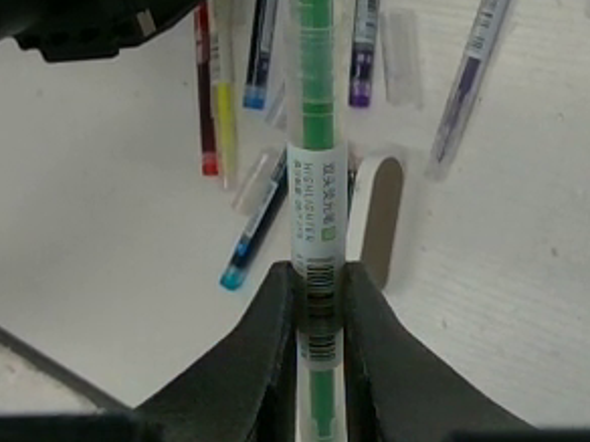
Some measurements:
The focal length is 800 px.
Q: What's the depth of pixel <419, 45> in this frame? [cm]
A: It's roughly 33.7 centimeters from the lens.
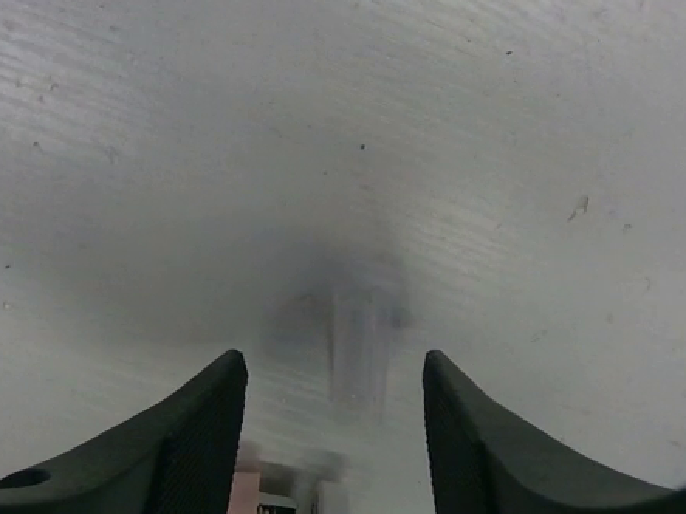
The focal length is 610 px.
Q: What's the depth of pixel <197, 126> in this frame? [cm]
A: It's roughly 13.6 centimeters from the lens.
